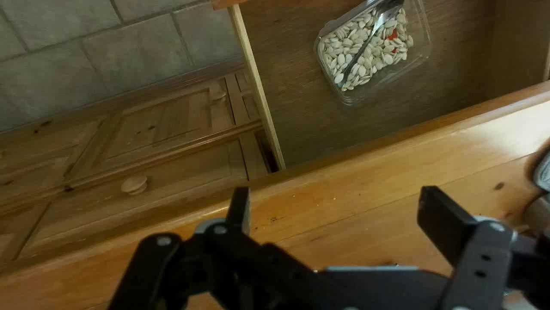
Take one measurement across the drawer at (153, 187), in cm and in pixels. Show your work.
Physical span ≈ 37.0 cm
Edges: (35, 229), (243, 156)
Span in pixels = √((243 − 35)² + (229 − 156)²) = 220 px
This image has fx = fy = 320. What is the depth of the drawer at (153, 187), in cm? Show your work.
Distance = focal length × physical span ÷ span in pixels = 320 × 37.0 ÷ 220 = 53.8 cm
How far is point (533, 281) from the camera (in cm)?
11.4
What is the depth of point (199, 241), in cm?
11.4
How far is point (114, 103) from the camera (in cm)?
107.5
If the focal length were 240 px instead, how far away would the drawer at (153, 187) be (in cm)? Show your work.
Distance = focal length × physical span ÷ span in pixels = 240 × 37.0 ÷ 220 = 40.4 cm
